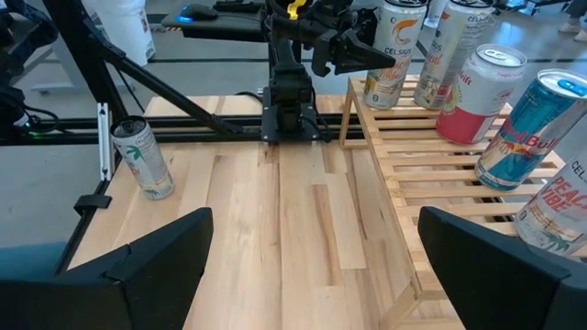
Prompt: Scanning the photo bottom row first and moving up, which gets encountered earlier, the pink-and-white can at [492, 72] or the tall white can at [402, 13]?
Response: The pink-and-white can

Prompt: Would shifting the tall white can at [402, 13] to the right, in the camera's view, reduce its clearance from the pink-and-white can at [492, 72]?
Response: Yes

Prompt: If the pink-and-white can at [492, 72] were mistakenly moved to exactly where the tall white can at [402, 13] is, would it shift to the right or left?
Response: Left

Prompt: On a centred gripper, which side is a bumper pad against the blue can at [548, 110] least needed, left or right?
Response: Left

